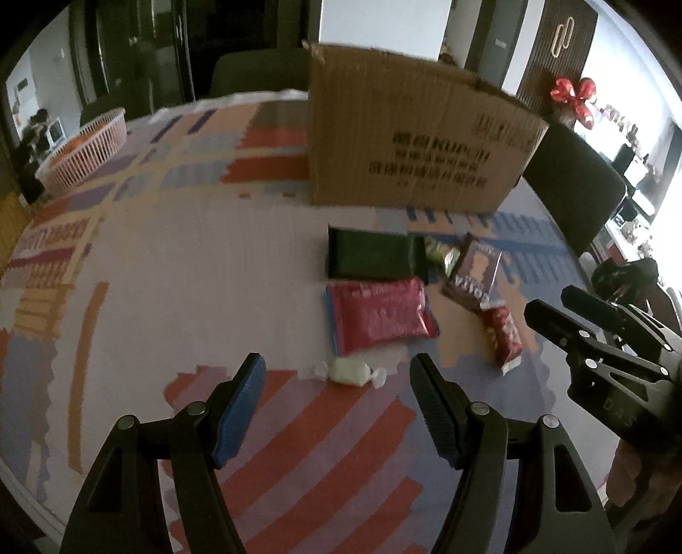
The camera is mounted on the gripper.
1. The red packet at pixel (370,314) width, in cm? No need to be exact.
5
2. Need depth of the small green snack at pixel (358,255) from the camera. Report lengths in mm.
215
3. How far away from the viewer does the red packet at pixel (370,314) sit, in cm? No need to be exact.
19
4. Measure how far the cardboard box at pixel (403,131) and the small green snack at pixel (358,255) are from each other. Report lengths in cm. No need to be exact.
11
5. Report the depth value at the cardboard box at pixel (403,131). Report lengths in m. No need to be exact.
0.19
